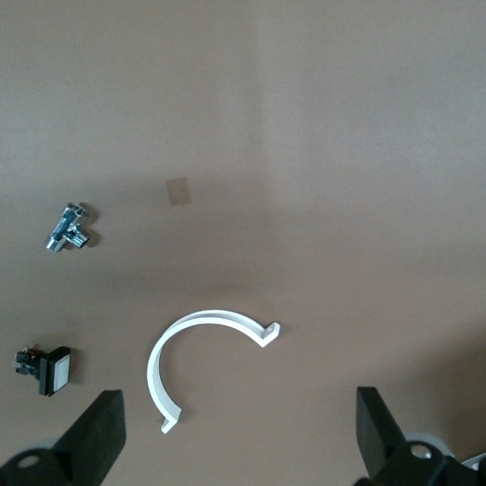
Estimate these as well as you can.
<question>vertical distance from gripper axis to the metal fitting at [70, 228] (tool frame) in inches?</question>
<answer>up: 2.3</answer>
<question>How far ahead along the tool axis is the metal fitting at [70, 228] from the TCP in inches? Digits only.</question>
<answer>10.7</answer>
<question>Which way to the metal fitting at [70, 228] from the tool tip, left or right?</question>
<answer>left</answer>
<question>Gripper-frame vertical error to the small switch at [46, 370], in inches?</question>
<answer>down: 4.2</answer>
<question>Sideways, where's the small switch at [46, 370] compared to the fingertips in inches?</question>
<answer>left: 9.8</answer>
